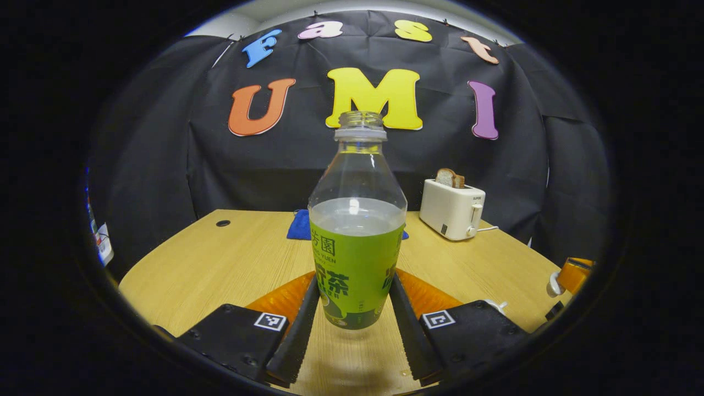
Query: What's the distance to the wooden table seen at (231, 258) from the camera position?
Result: About 29.9 centimeters
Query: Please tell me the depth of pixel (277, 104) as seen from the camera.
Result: About 51.0 centimeters
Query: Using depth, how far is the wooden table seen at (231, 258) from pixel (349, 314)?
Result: About 32.7 centimeters
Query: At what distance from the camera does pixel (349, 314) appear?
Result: About 10.4 centimeters
